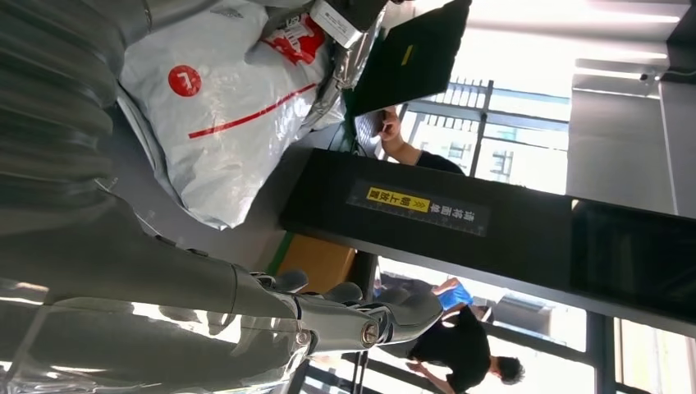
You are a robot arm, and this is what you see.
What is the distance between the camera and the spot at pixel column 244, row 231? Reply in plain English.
Maybe 462 millimetres.
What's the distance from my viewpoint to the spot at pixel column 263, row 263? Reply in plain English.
The spot at pixel column 263, row 263 sits about 529 millimetres away.
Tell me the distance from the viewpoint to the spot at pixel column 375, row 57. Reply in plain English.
The camera is 940 millimetres from the spot at pixel column 375, row 57.
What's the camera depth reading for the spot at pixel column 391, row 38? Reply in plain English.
Somewhere near 968 millimetres.
